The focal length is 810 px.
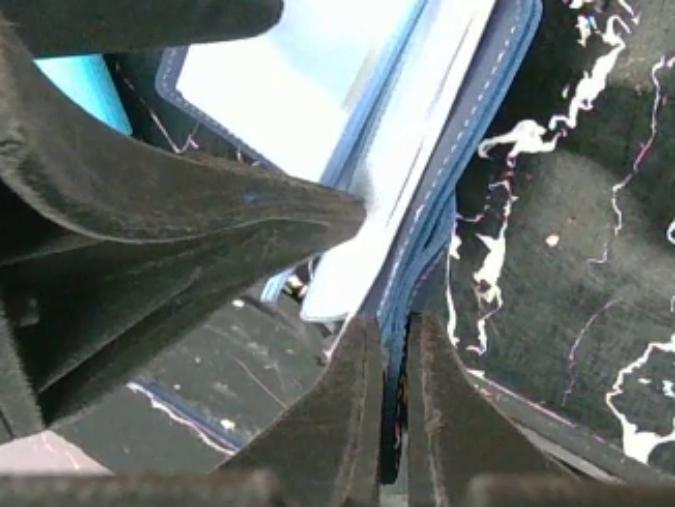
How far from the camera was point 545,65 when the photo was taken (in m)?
0.211

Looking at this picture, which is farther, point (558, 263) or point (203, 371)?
point (203, 371)

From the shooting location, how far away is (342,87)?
0.770ft

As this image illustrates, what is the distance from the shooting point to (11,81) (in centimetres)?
8.1

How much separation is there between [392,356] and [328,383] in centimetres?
1.7

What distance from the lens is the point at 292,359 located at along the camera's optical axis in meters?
0.300

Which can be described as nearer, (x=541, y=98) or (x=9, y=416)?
(x=9, y=416)

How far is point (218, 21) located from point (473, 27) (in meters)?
0.073

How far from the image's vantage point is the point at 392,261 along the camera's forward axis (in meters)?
0.162

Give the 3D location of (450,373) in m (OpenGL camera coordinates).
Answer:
(0.016, -0.016, -0.111)

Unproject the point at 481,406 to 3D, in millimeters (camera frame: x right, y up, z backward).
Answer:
(18, -19, -98)

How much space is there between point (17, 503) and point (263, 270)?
5.48 inches

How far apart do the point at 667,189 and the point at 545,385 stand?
2.87 inches

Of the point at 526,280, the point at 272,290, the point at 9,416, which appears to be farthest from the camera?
the point at 272,290

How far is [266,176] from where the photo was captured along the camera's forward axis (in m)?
0.151

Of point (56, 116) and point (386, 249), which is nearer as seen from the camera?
point (56, 116)

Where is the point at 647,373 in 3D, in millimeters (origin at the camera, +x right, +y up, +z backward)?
(88, -34, -224)

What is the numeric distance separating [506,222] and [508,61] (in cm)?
9.3

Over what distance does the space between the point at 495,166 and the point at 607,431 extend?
0.283ft

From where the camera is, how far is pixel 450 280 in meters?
0.249

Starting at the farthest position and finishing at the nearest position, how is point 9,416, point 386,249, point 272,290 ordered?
point 272,290, point 386,249, point 9,416

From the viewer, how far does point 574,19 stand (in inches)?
7.97

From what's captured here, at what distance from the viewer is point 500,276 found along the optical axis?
0.239m
